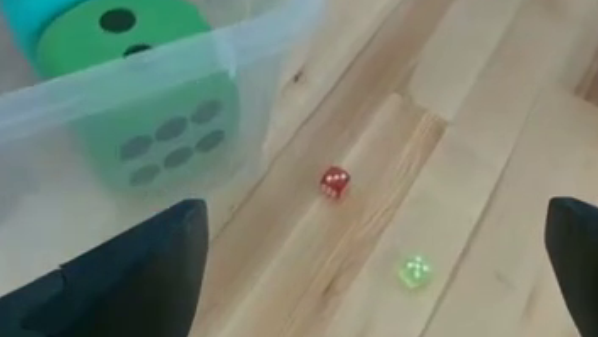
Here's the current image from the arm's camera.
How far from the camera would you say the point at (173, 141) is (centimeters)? Approx. 26.8 cm.
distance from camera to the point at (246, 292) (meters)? Approx. 0.297 m.
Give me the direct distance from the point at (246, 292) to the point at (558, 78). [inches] Approx. 10.6 in.
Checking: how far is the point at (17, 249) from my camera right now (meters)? Approx. 0.299 m.
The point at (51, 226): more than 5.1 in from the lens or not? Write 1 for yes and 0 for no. 1
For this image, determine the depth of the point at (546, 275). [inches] Approx. 12.3 in.
